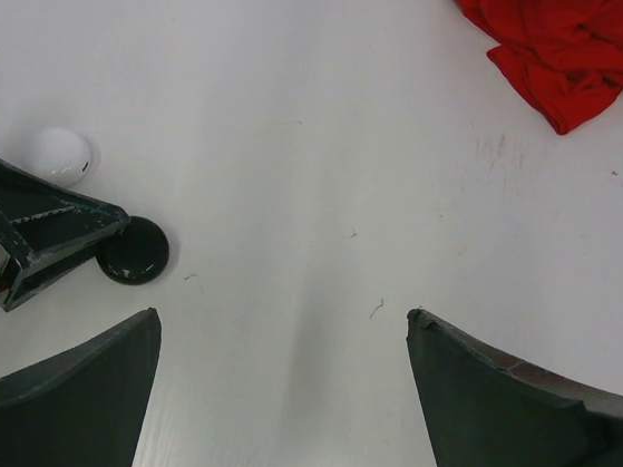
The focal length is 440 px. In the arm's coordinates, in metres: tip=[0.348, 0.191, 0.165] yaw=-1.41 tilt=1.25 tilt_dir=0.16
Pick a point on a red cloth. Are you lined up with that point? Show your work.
Red cloth: at (570, 55)
Where the gripper would land if lowered vertically: (280, 375)
Gap right in the image ≈ 0.236 m
Gap up in the image ≈ 0.251 m
Image right, in the arm's axes = (cos(yaw), sin(yaw)) = (cos(-1.41), sin(-1.41)) = (0.160, -0.987)
Image up, in the arm's axes = (-sin(yaw), cos(yaw)) = (0.987, 0.160)
Move = gap right × image right + gap up × image up = 0.236 × (0.160, -0.987) + 0.251 × (0.987, 0.160) = (0.285, -0.193) m
Target = tip + move = (0.348, 0.191) + (0.285, -0.193) = (0.633, -0.002) m
Length of the move = √(0.285² + (-0.193)²) = 0.344 m
Lined up (within 0.02 m)? 0.344 ≥ 0.02, so no
